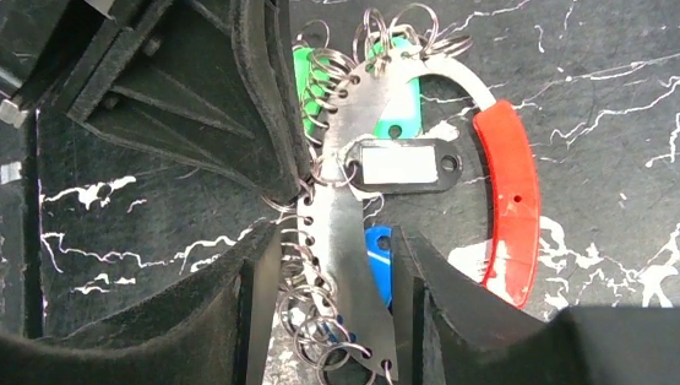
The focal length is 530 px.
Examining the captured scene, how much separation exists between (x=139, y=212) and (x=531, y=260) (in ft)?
0.535

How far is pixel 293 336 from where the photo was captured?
0.211 metres

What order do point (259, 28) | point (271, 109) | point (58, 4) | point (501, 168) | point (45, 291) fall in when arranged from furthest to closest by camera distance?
point (45, 291) → point (501, 168) → point (271, 109) → point (259, 28) → point (58, 4)

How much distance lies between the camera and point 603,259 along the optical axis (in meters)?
0.202

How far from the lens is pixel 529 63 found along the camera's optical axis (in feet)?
0.737

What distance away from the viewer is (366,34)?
238 mm

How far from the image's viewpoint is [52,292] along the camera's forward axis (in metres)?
0.229

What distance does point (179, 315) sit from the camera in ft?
0.270

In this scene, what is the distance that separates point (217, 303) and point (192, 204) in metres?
0.148

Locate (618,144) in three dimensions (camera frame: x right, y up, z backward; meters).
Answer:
(0.114, 0.020, -0.212)

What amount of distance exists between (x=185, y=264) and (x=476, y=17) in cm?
16.5

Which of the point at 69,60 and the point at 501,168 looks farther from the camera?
the point at 501,168

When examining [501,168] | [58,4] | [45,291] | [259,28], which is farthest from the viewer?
[45,291]

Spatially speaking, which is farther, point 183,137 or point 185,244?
point 185,244

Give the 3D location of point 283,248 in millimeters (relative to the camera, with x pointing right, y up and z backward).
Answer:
(-23, -23, -220)

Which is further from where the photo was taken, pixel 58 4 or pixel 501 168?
pixel 501 168

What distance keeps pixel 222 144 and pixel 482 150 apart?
105 mm

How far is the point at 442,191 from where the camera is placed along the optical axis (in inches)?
8.53

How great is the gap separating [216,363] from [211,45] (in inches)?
3.83

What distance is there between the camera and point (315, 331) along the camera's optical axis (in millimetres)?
210

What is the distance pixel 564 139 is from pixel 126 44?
0.550 feet

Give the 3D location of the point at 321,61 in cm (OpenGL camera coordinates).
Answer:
(-0.8, 5.8, -23.6)

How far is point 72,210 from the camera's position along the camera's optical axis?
0.236 m
